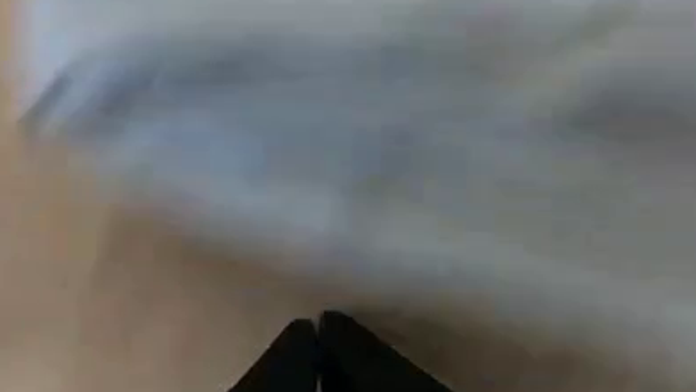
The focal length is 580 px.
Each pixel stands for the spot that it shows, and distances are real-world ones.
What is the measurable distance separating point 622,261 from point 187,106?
89 mm

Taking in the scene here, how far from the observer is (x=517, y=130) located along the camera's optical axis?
0.114 meters

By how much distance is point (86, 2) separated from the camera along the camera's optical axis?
12.8 centimetres

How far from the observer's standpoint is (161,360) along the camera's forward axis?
0.368 feet

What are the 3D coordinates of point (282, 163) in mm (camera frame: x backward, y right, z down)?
(-118, -14, -7)

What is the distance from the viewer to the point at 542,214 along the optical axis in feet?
0.367

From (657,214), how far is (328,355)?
0.065 metres

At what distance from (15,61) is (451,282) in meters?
0.109

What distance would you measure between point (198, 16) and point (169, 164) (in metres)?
0.032

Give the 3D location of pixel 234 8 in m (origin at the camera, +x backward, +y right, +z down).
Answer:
(-0.123, -0.024, -0.040)

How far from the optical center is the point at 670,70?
0.373 ft

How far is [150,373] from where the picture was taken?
0.112 meters

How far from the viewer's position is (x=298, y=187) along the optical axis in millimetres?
117

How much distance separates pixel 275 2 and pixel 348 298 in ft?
0.206

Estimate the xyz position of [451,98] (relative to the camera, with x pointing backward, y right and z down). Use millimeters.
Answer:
(-116, 19, -18)

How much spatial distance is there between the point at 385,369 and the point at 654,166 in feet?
0.213

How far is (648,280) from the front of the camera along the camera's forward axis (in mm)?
108

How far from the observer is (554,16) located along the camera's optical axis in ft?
0.384
